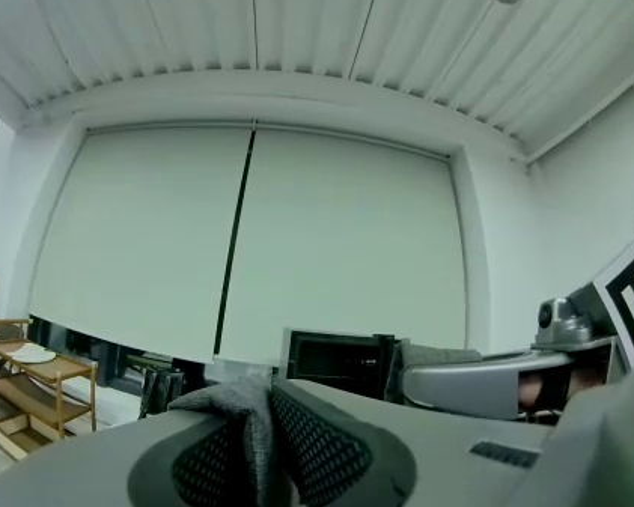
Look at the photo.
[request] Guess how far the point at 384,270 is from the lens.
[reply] 155.3 centimeters
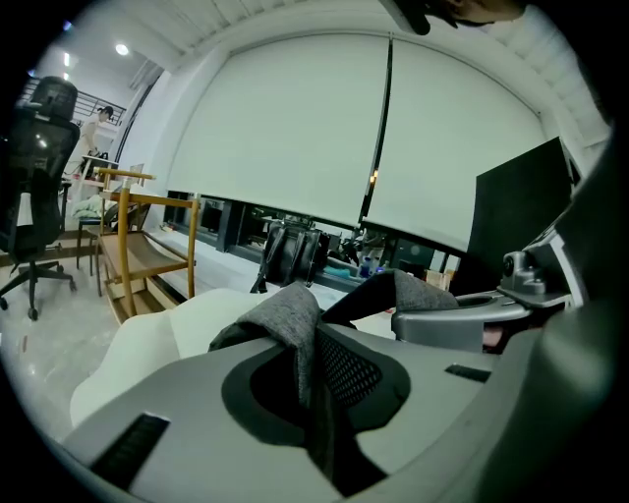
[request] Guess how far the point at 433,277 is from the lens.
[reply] 59.1 centimeters
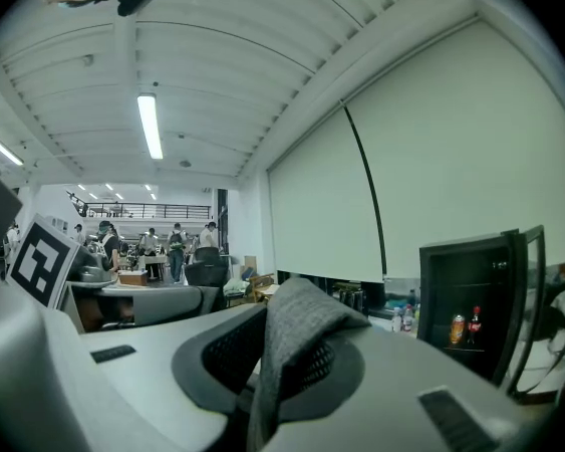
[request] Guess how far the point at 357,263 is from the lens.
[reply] 128.7 centimeters
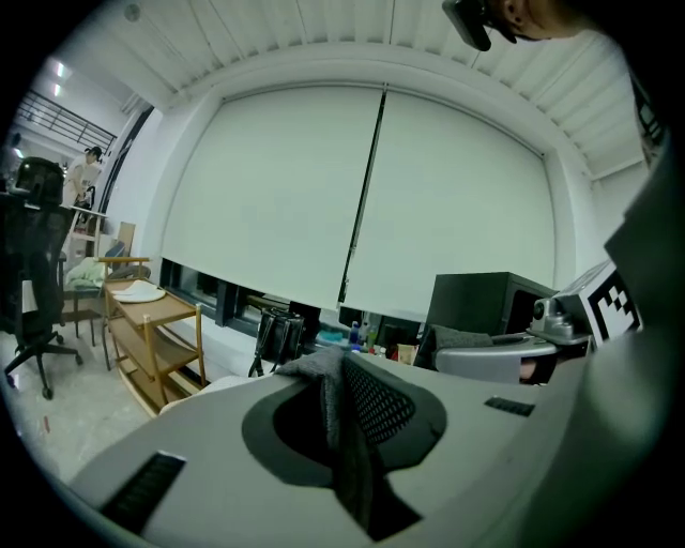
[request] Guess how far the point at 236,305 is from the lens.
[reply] 110.9 centimeters
